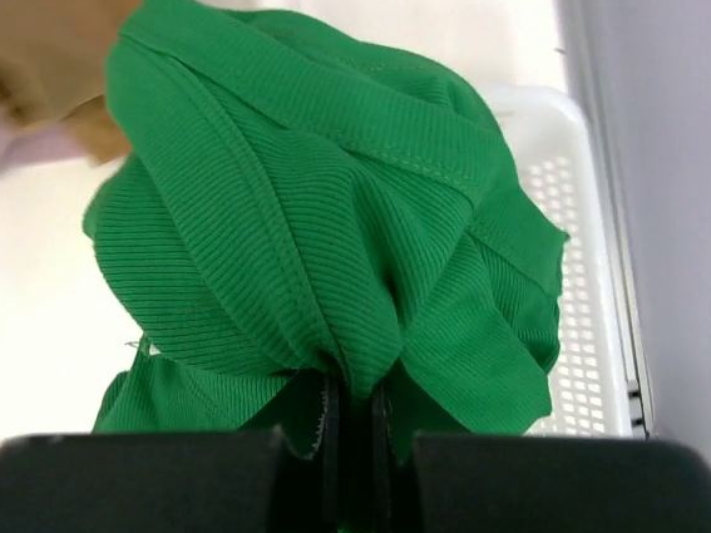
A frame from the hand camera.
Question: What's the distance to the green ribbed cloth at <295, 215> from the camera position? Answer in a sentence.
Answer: The green ribbed cloth at <295, 215> sits 10.6 centimetres from the camera.

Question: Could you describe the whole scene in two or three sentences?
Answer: A crumpled green ribbed cloth with stitched seams is pinched between the dark jaws of a gripper and fills the middle of the view. Behind it are a pale surface and part of a white plastic basket full of small holes. A blurry brown object sits in the upper left, and a smooth greyish-lavender surface runs down the right side.

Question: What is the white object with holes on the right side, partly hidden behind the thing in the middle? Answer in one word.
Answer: Basket

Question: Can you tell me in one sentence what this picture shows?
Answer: A dark gripper is holding a bunched-up piece of green ribbed fabric, with a white perforated basket partly visible behind it.

